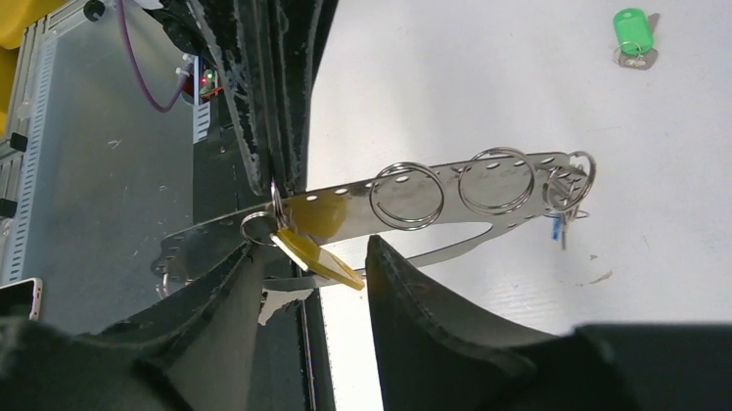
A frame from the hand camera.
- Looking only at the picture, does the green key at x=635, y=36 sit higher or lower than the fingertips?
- higher
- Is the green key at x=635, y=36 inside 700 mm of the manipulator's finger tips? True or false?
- true
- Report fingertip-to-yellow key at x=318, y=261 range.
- 14 mm
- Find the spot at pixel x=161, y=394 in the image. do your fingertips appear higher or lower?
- higher
